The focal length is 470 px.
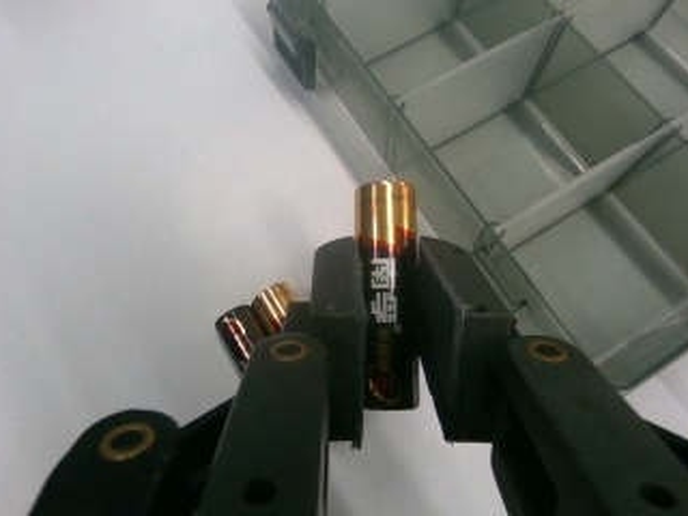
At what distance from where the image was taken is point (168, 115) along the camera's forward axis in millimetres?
194

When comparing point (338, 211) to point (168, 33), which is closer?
point (338, 211)

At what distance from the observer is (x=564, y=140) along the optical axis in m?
0.177

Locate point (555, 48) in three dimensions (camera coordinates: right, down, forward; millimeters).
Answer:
(72, -71, 157)

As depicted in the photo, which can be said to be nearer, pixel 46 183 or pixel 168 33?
pixel 46 183

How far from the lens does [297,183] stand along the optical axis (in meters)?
0.181

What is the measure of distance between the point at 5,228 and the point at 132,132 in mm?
62

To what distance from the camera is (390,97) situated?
0.460 feet

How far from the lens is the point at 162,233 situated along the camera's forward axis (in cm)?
17.8

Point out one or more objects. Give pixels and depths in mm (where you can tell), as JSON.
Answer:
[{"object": "clear divided organizer box", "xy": [585, 162]}, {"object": "gold cap", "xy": [385, 211], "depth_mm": 101}]

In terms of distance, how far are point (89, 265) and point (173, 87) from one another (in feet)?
0.271

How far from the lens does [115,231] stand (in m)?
0.179

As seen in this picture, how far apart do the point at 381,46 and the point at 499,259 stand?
0.369ft

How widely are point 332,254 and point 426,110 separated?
7.9cm

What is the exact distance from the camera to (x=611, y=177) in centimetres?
14.9

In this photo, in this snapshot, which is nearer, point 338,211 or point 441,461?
point 441,461

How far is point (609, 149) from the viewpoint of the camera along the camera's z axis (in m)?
0.159

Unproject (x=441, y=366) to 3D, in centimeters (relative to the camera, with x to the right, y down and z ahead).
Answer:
(1.7, 1.9, 8.1)
